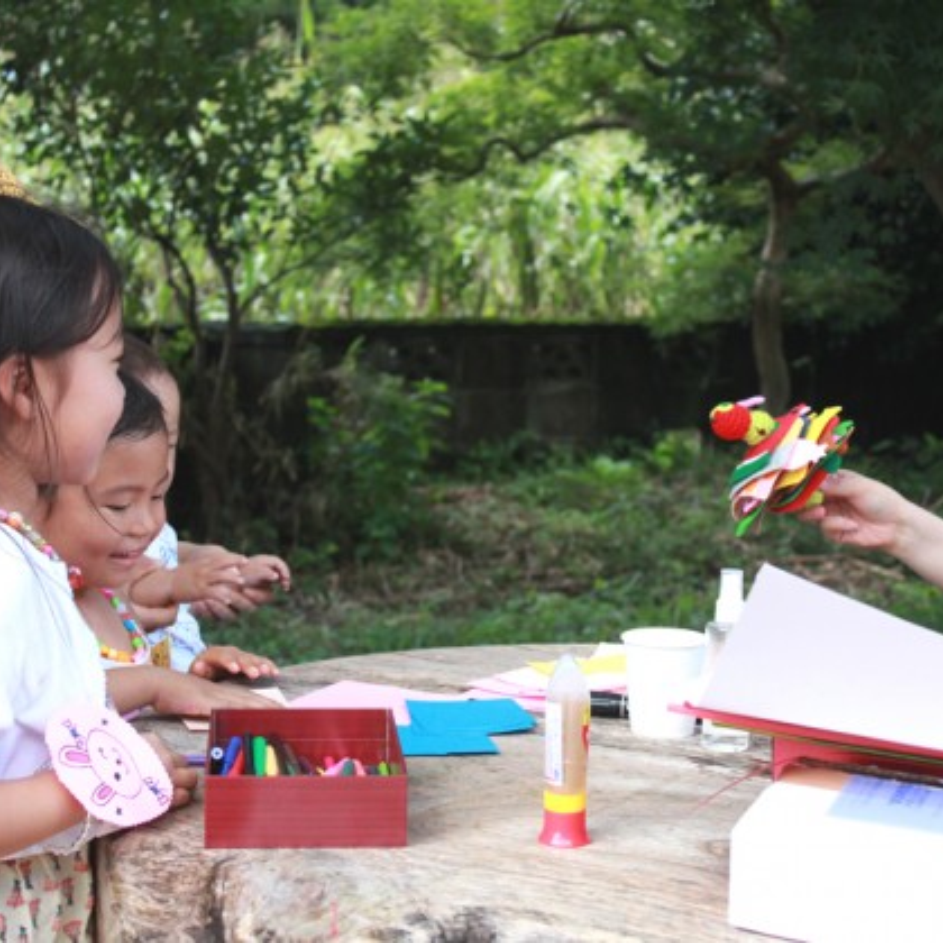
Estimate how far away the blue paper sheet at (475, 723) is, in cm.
218.6
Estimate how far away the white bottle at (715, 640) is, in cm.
212.9
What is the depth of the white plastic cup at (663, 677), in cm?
214.3
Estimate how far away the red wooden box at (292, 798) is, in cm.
169.6
